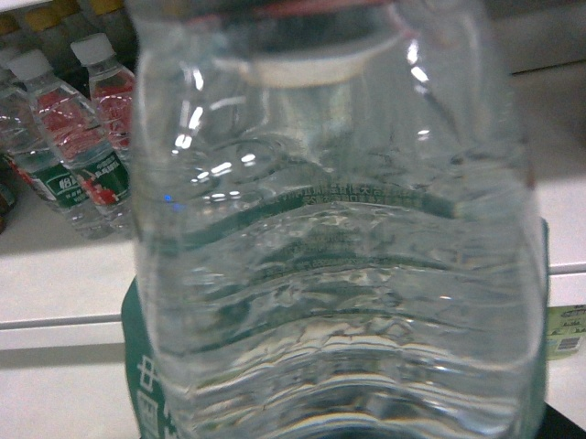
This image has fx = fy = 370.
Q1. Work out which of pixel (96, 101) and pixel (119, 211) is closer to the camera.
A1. pixel (96, 101)

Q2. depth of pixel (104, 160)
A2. 379 mm

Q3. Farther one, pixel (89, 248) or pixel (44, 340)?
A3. pixel (89, 248)

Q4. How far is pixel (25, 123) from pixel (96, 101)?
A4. 86 mm

